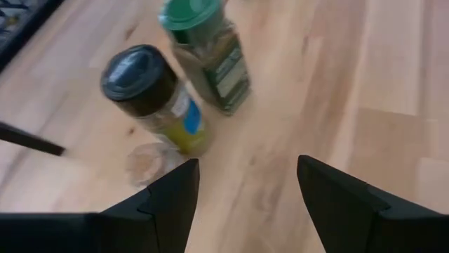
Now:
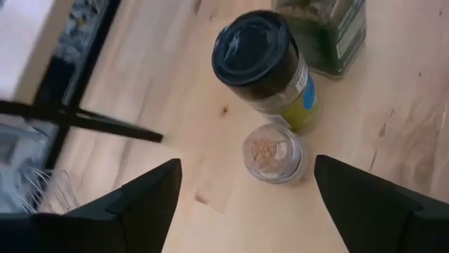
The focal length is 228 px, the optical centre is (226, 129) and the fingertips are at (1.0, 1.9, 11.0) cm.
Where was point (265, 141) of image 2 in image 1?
[145, 156]
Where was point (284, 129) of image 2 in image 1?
[169, 149]
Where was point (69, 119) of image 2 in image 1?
out of view
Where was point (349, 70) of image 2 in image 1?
[237, 110]
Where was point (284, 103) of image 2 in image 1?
[164, 123]
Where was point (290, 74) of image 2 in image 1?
[164, 99]
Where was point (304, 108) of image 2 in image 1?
[187, 132]
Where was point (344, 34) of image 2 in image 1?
[223, 77]
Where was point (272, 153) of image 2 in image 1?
[148, 166]
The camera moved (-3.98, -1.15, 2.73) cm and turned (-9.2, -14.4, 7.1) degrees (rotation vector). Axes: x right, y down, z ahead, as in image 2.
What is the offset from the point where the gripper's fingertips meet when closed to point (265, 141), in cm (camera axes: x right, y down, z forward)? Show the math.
In image 1: (145, 156)
Lens distortion: small
Without the rotation = (145, 156) rotated by (9.2, 14.4, -7.1) degrees = (207, 124)
Shift in x = 207 - 265 = -58 px
Pixels from centre = 207 - 226 = -19 px
Depth = (focal length · move right - pixels from centre · move ahead) / shift = (228 · (-3.98) - (-19) · 2.73) / (-58) = (-907.44 - (-51.87)) / (-58) = -855.57 / (-58) = 14.8 cm
Right of the camera = (x - centre x) · depth / focal length = (265 - 226) · 14.8 / 228 = 2.5 cm
Down from the camera = (y - centre y) · depth / focal length = (141 - 129) · 14.8 / 228 = 0.8 cm
Offset = (right, down, depth) - fingertips = (2.5, 0.8, 14.8) - (1.0, 1.9, 11.0) = (1.5, -1.1, 3.8) cm
Between the fingers? no
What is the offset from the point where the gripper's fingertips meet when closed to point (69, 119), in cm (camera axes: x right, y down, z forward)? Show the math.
In image 1: out of view, so can't triangulate
Depth by eye ≈ 19.3 cm
Right of the camera ≈ -13.5 cm
Down from the camera ≈ -0.9 cm
Offset = (right, down, depth) - fingertips = (-13.5, -0.9, 19.3) - (1.0, 1.9, 11.0) = (-14.5, -2.8, 8.3) cm
Between the fingers? no
